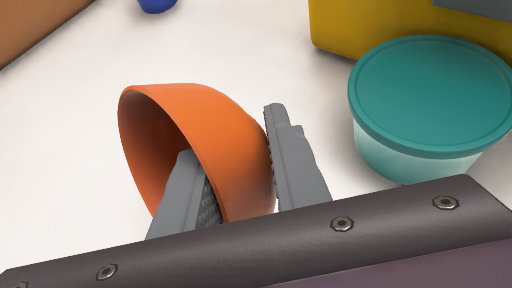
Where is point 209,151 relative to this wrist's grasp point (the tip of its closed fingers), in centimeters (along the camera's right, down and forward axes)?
(-1.1, 1.0, -6.3)

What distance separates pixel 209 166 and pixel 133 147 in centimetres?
9.0

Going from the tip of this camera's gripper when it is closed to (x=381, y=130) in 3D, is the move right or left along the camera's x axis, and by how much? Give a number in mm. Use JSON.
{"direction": "right", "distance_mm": 91}

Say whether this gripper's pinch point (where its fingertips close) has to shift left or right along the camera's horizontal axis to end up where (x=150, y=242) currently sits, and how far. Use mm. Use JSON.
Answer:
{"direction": "left", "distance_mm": 18}

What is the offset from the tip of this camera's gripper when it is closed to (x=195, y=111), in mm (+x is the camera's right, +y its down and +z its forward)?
(-18, -5, -55)

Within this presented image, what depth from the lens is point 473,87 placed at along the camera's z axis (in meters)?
0.235

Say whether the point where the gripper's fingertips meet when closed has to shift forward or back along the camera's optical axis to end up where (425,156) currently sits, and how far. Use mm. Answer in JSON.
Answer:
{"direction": "forward", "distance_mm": 32}

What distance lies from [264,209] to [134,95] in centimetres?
8.1

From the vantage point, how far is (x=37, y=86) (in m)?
0.440

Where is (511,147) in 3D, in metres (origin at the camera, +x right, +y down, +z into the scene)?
(0.208, 0.003, 0.272)

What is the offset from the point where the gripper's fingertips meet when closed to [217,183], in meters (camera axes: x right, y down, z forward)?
(-0.008, 0.022, -0.065)

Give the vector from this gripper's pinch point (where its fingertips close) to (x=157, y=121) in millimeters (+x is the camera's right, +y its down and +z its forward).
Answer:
(-50, -5, 4)

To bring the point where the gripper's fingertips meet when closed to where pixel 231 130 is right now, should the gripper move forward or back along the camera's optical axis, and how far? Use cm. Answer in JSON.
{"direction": "back", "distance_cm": 5.2}

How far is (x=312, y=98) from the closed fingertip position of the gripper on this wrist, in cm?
17.2

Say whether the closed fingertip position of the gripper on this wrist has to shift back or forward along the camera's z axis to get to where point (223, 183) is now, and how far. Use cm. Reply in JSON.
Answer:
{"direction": "back", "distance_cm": 6.4}

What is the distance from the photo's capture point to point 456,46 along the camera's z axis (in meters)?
0.260

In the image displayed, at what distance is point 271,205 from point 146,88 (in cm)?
7.2

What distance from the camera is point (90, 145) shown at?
0.362 m

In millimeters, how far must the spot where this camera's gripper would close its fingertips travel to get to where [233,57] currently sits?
235

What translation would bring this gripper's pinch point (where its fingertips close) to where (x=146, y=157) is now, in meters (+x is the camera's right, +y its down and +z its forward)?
(-0.059, 0.015, 0.013)
